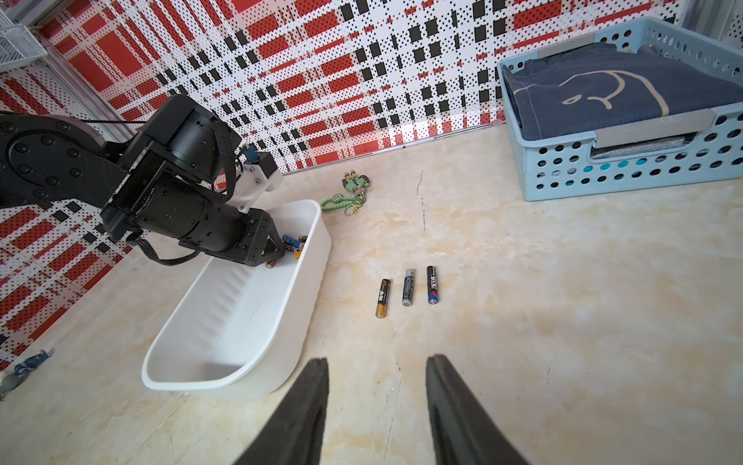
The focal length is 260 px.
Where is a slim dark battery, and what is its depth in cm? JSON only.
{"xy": [429, 270], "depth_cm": 30.0}
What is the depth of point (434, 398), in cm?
9.5
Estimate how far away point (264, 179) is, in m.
0.366
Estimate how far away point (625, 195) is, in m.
0.290
